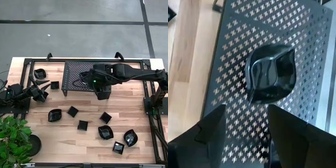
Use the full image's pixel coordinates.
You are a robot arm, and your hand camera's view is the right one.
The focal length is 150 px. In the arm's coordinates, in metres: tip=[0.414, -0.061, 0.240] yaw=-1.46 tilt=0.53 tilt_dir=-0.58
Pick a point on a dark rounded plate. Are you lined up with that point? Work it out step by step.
Dark rounded plate: at (271, 72)
Going straight down, the gripper lands at: (214, 100)
Error right in the picture ≈ 0.086 m
Error up in the picture ≈ 0.043 m
Picture right, in the arm's axes = (cos(yaw), sin(yaw)) = (cos(-1.46), sin(-1.46)) = (0.111, -0.994)
Picture up, in the arm's axes = (-sin(yaw), cos(yaw)) = (0.994, 0.111)
Move = error right * picture right + error up * picture up = 0.086 * (0.111, -0.994) + 0.043 * (0.994, 0.111) = (0.052, -0.081) m
New position = tip + move = (0.414, -0.061) + (0.052, -0.081) = (0.466, -0.142) m
Length of the move = sqrt(0.052^2 + (-0.081)^2) = 0.096 m
Lined up (within 0.02 m)? 0.096 >= 0.02, so no
